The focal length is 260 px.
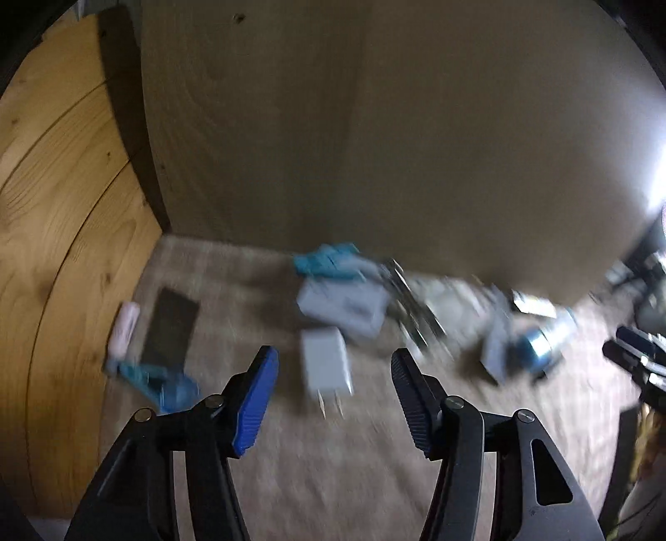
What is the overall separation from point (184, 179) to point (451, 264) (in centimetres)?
25.7

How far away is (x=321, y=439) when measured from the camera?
17.3cm

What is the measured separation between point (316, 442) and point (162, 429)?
0.14m

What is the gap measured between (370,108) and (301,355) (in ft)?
0.62

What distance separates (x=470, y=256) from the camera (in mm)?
217

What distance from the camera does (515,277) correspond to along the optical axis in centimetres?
22.8

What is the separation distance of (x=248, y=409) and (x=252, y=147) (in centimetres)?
16.6

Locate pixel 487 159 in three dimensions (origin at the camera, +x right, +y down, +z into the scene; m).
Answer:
(0.110, -0.088, 0.144)

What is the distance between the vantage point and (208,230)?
228 mm

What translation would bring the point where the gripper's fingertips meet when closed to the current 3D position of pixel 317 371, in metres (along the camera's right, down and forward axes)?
(-0.012, 0.031, 0.051)

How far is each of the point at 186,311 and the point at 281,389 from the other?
0.11 metres

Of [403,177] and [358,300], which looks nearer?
[403,177]

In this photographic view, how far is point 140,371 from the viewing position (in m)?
0.17

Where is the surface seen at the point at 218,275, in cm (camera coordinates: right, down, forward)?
(-10.9, -0.6, 22.7)

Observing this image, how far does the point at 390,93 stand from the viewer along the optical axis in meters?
0.12

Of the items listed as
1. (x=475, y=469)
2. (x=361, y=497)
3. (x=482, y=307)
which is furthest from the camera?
(x=482, y=307)

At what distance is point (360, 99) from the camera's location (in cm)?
12.8

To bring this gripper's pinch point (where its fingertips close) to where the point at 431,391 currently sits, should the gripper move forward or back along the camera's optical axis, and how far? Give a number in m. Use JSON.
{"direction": "back", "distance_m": 0.049}

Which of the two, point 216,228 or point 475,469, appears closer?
point 475,469

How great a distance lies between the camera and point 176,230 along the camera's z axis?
0.763ft

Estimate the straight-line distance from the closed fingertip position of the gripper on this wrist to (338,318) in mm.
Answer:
70

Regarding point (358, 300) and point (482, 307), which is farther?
point (482, 307)

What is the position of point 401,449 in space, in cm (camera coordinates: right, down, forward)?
(5.6, 13.8, 17.4)

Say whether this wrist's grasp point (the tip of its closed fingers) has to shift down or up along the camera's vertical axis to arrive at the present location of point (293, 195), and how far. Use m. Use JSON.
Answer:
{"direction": "up", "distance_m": 0.102}

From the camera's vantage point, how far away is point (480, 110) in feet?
0.39

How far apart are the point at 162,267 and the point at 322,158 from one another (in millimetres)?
194

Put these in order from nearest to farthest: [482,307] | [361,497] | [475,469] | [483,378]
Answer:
1. [475,469]
2. [361,497]
3. [483,378]
4. [482,307]
